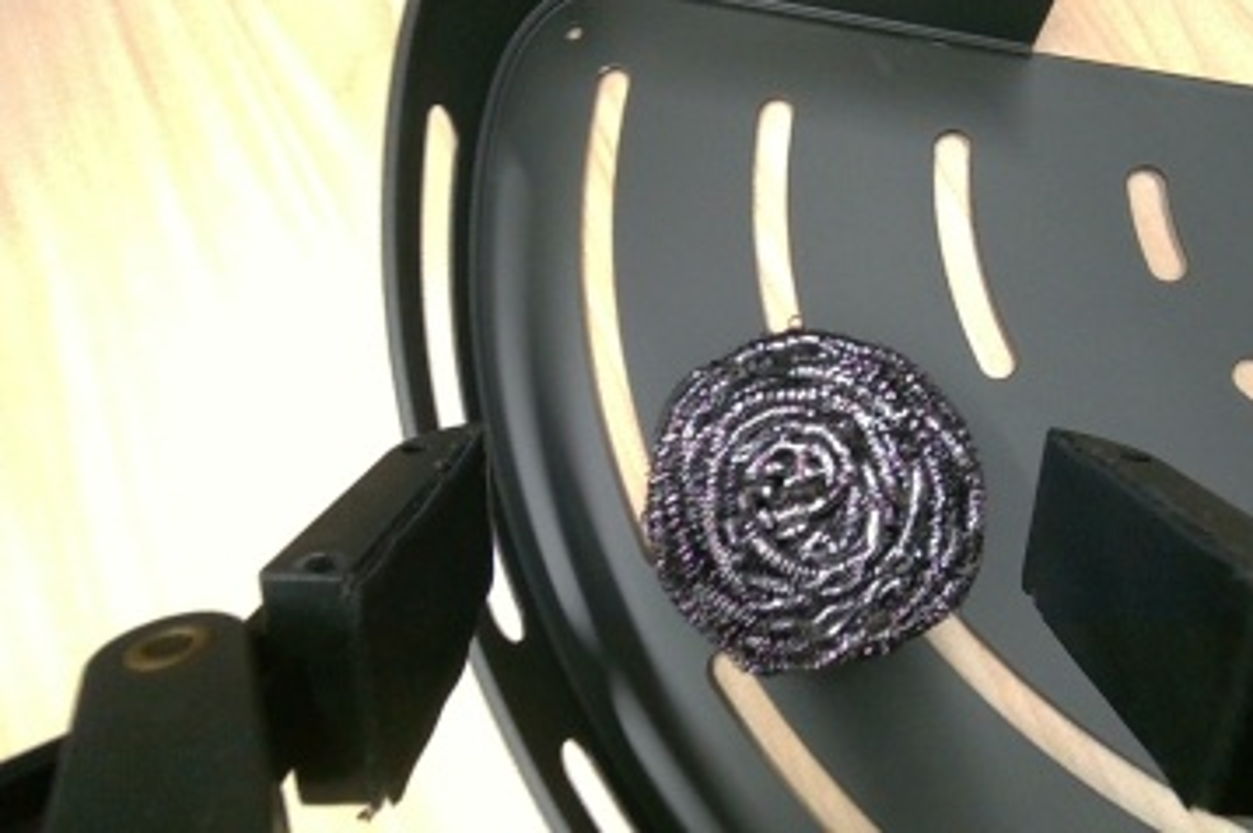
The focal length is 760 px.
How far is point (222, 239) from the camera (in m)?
0.193
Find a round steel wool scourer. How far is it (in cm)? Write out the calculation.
Location: (817, 484)
Opposite edges: (648, 539), (974, 458)
Size in the image = √((974 - 648)² + (539 - 458)²) = 336 px
Actual size ≈ 5.6 cm
Distance = focal length × actual size / size in the image = 760 × 5.6 / 336 = 12.7 cm
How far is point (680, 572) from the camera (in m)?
0.128
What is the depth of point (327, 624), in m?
0.064
